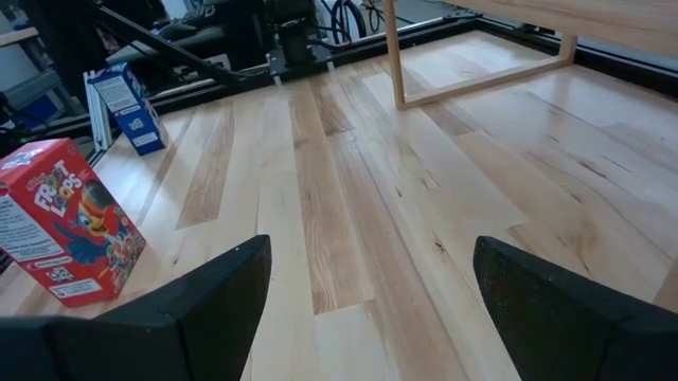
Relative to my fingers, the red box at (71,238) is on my left.
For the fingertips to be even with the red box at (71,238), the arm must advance 0.138 m.
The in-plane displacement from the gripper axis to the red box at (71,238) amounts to 0.221 m left and 0.070 m down.
